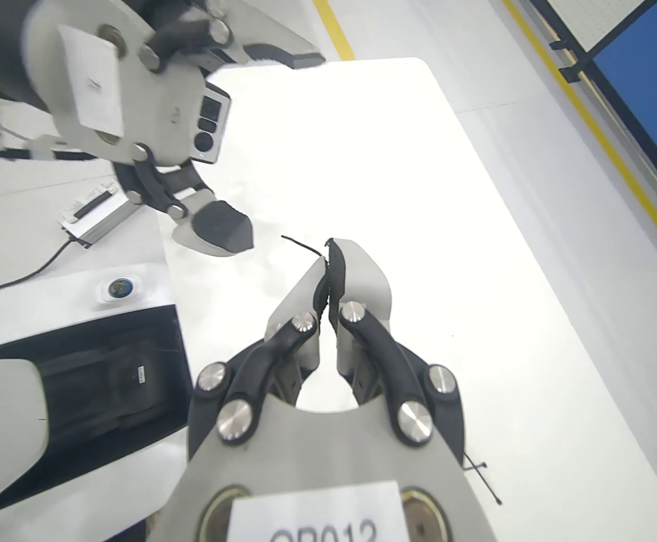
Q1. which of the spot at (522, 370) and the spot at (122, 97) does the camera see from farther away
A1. The spot at (522, 370)

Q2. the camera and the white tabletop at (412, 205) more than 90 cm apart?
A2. No

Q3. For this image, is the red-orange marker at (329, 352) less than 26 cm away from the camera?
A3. No red-orange marker visible

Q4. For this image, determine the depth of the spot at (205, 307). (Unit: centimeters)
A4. ~31.2 cm

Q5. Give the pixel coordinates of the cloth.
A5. Not in the image

